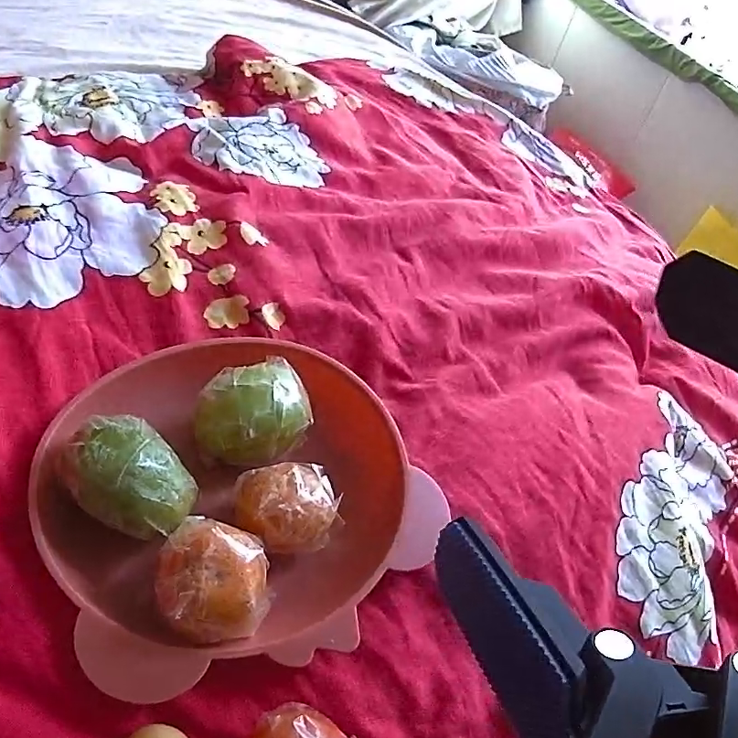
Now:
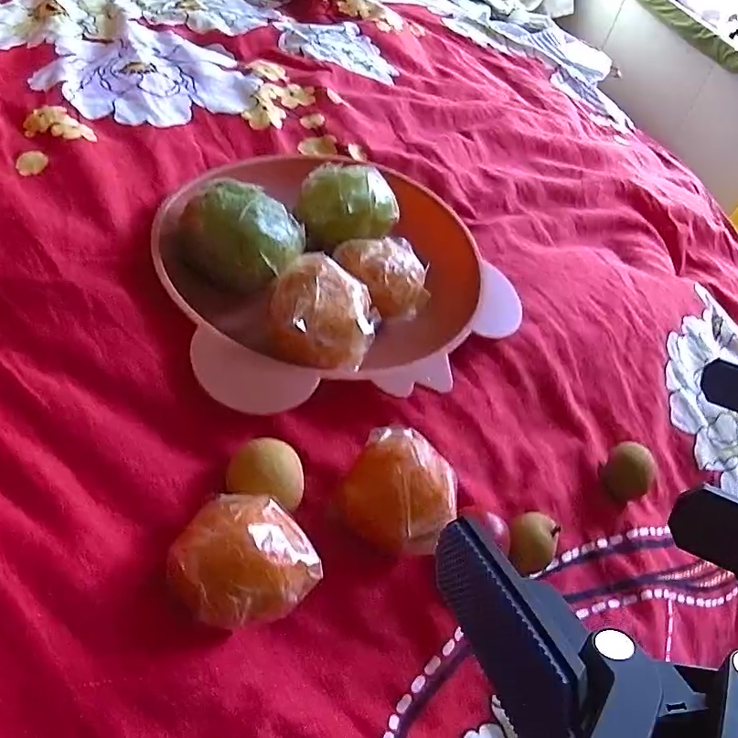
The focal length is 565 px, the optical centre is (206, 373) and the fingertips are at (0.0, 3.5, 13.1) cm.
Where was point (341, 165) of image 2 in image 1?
[244, 369]
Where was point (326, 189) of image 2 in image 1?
[225, 409]
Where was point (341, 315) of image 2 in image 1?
[230, 599]
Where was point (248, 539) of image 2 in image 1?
out of view
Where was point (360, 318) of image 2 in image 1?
[253, 597]
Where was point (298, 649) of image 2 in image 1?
out of view
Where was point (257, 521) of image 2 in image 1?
out of view
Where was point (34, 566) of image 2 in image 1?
out of view
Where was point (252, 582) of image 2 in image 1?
out of view
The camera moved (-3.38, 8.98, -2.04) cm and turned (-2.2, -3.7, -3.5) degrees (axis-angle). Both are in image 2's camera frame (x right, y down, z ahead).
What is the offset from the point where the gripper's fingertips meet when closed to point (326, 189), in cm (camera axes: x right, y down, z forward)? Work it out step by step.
Match in image 1: (225, 409)
Lens distortion: small
Corrected for the turn = (225, 409) rotated by (2.2, 3.7, 3.5) degrees = (260, 390)
Disparity in y = 390 - 189 = 201 px
Pixels from centre = 390 - 373 = 17 px
Depth = (focal length * move down - pixels from centre * move ahead) / disparity = (565 * 8.98 - 17 * (-2.04)) / 201 = (5073.7 - (-34.68)) / 201 = 5108.38 / 201 = 25.4 cm
Right of the camera ~ 5.7 cm
Down from the camera ~ -8.7 cm
Offset = (right, down, depth) - fingertips = (5.7, -8.7, 25.4) - (0.0, 3.5, 13.1) = (5.7, -12.2, 12.3) cm
Between the fingers? no
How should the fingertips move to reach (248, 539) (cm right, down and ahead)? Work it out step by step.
Match in image 1: out of view, so can't triangulate
Depth by eye ~ 14.3 cm
Right of the camera = (x - centre x) * depth / focal length = (248 - 206) * 14.3 / 565 = 1.1 cm
Down from the camera = (y - centre y) * depth / focal length = (539 - 373) * 14.3 / 565 = 4.2 cm
Offset = (right, down, depth) - fingertips = (1.1, 4.2, 14.3) - (0.0, 3.5, 13.1) = (1.1, 0.7, 1.2) cm
Between the fingers? maybe
